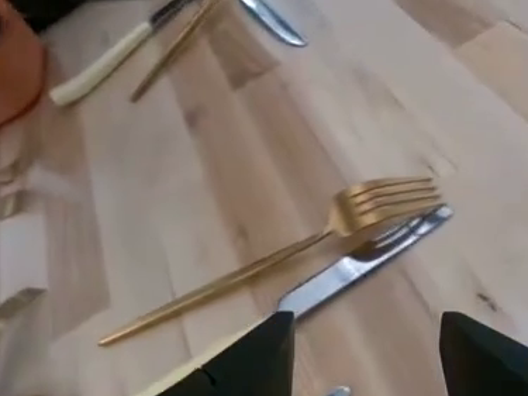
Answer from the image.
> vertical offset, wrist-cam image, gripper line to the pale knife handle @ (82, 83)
54 mm up
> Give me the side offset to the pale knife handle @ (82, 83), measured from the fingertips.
237 mm left
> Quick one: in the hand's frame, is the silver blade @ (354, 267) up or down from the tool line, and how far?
34 mm down
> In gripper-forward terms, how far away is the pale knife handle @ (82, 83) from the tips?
345 mm
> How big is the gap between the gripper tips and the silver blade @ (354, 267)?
127 mm
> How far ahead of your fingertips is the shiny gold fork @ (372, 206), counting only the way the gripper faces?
129 mm
